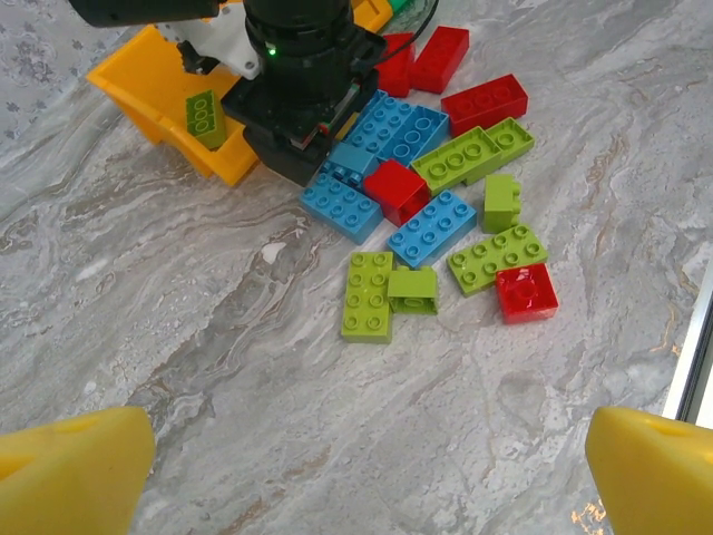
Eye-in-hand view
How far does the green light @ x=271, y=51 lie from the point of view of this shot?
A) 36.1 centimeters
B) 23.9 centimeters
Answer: B) 23.9 centimeters
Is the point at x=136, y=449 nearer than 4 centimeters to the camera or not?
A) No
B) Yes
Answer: A) No
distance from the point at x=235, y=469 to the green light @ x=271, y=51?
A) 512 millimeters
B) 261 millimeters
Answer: B) 261 millimeters
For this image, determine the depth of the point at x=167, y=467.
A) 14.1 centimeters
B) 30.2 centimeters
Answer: B) 30.2 centimeters
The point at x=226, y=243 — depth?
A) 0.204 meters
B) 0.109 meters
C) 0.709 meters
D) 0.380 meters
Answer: D) 0.380 meters
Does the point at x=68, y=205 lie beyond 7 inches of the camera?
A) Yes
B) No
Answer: A) Yes
